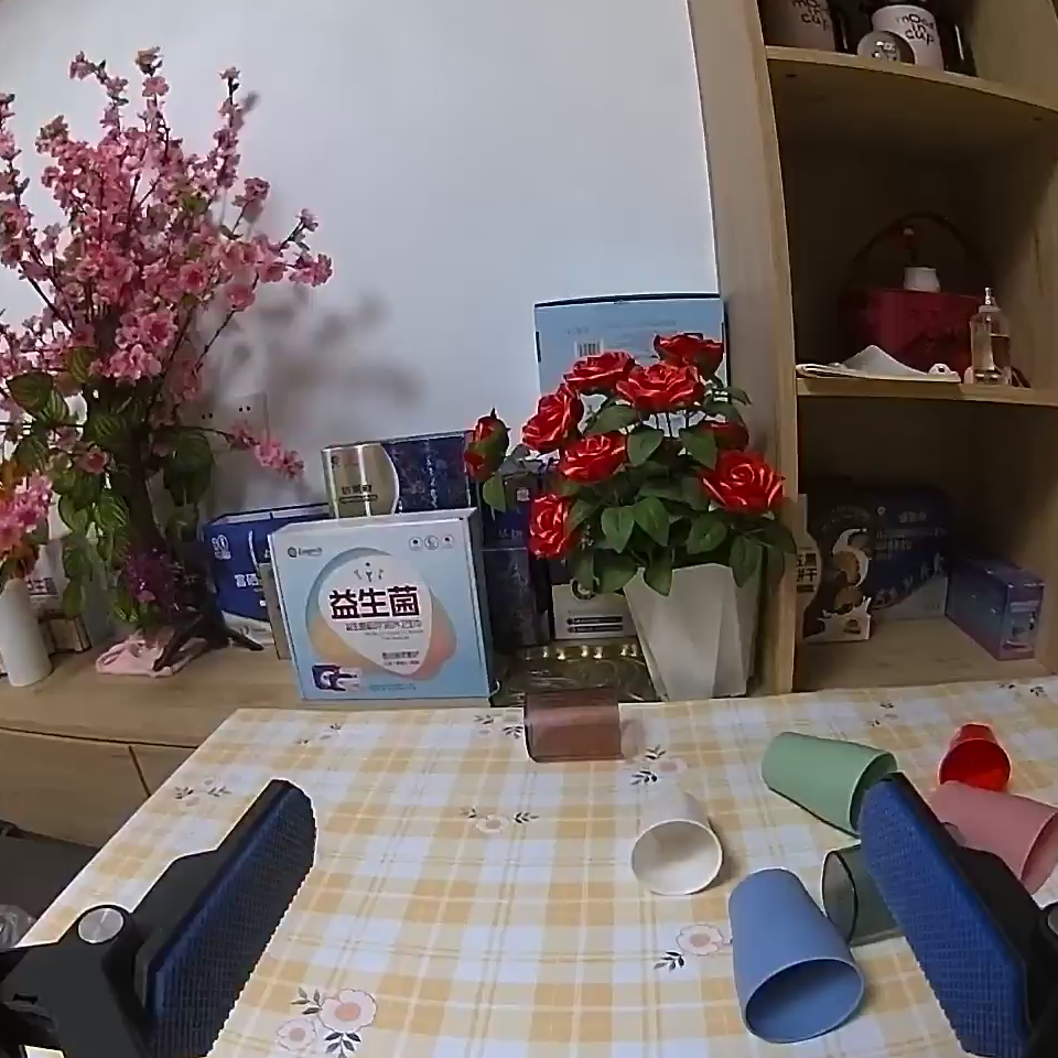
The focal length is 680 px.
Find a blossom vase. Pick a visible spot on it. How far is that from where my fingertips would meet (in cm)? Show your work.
Where the fingertips would meet: at (581, 763), depth ~ 13.1 cm
Blossom vase: at (694, 633), depth ~ 74.0 cm
Ahead = object depth - fingertip depth = 74.0 - 13.1 = 60.9 cm
Right of the fingertips ~ 12.3 cm
Down from the fingertips ~ 1.6 cm
Straight-line distance = sqrt(ahead**2 + right**2 + down**2) = sqrt(60.9**2 + 12.3**2 + 1.6**2) = 62.2 cm
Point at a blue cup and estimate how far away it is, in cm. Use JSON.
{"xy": [798, 981], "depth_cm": 34.3}
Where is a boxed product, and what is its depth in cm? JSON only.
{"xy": [381, 597], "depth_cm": 82.1}
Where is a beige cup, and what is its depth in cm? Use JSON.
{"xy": [676, 856], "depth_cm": 48.6}
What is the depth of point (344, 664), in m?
0.852
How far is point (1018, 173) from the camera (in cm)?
66.0
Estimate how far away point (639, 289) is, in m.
0.960
